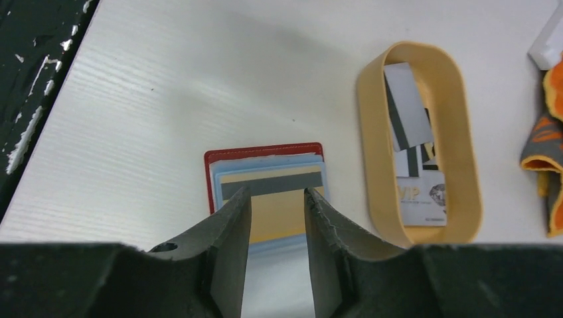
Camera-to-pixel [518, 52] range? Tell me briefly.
Close to 39.3 cm.

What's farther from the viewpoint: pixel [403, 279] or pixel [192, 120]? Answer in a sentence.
Pixel [192, 120] is the farther one.

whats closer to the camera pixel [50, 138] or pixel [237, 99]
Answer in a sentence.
That's pixel [50, 138].

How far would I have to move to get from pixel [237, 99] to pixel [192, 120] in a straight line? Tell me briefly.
Around 4.2 cm, point to point.

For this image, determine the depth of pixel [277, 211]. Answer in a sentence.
It's 22.8 cm away.

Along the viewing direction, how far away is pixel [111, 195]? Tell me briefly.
20.0 cm or so.

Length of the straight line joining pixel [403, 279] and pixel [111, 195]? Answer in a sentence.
The distance is about 21.2 cm.

